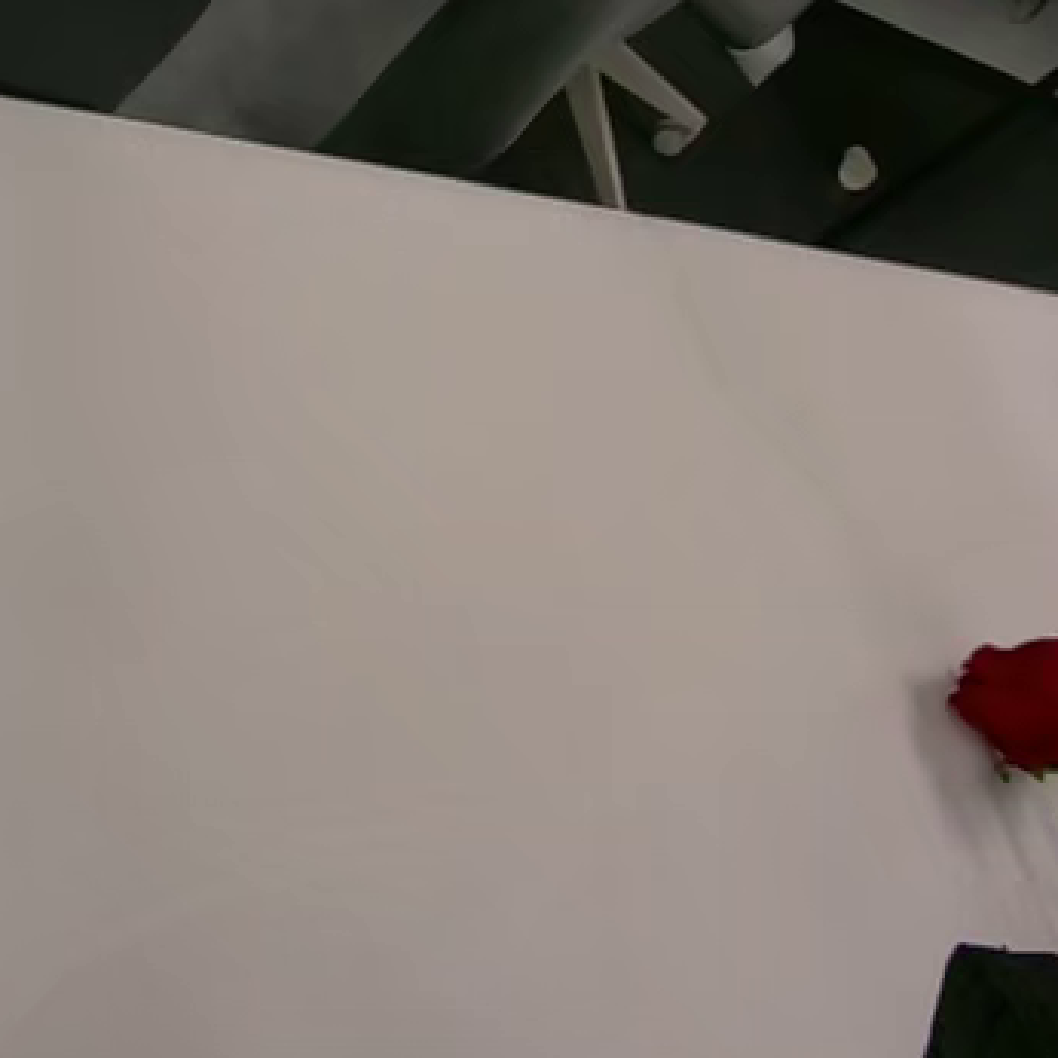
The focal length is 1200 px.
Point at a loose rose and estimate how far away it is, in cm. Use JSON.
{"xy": [1053, 704], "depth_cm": 56.5}
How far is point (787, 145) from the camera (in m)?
2.42
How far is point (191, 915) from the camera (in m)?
0.36
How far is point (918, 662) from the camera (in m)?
0.62
